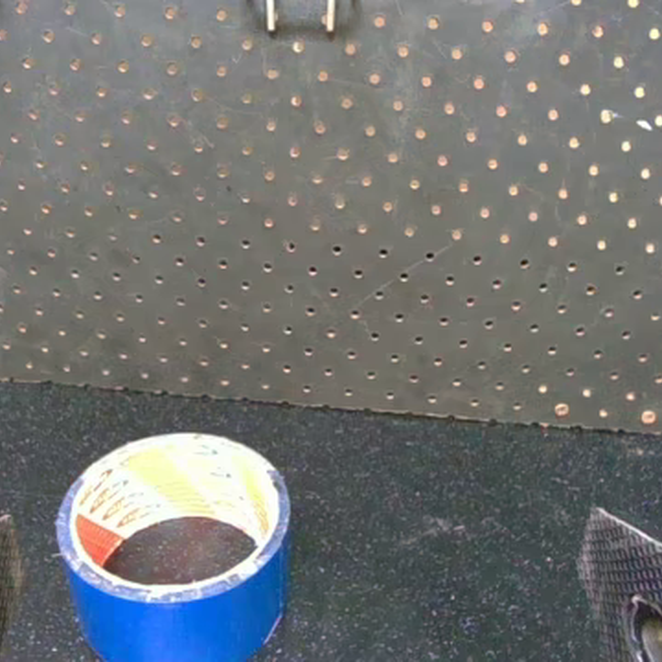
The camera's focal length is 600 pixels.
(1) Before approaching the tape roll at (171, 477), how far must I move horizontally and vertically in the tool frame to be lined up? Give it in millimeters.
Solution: The gripper should go 62 millimeters left and 113 millimeters down.
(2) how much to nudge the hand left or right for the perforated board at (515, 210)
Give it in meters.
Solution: For the perforated board at (515, 210): 0.107 meters right.
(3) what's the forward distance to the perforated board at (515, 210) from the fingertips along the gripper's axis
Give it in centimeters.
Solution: About 23.6 centimeters.
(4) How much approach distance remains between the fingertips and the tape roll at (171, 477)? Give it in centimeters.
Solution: Approx. 13.8 centimeters.
